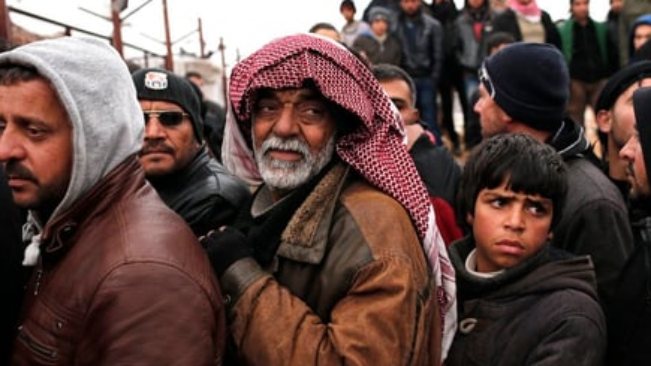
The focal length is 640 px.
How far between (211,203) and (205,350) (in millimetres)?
1315

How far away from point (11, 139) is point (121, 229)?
15.7 inches

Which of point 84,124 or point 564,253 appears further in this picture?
point 564,253

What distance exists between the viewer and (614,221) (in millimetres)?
2477

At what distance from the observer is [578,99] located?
8325 millimetres

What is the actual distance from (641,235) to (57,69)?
1939 millimetres

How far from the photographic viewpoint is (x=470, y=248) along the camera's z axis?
2.41m

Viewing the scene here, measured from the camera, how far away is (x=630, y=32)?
292 inches

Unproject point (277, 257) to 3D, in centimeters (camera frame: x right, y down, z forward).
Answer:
(-13, 21, 177)

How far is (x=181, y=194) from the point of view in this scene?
2.89 metres

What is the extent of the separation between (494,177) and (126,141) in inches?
49.6

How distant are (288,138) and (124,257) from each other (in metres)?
0.65

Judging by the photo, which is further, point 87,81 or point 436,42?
point 436,42

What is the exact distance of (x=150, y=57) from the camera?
43.1 ft

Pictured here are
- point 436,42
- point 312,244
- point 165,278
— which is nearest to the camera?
point 165,278

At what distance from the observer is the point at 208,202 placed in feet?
8.84

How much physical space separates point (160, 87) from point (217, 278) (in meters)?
1.73

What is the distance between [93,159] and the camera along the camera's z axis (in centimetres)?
158

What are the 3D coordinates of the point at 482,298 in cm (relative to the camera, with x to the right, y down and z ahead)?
(53, 39, 214)

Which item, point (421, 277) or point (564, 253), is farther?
point (564, 253)

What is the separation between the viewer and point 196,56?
2157 cm

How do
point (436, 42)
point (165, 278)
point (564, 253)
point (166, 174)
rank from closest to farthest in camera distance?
point (165, 278) → point (564, 253) → point (166, 174) → point (436, 42)

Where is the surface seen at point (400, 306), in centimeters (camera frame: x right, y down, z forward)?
(18, 30, 157)
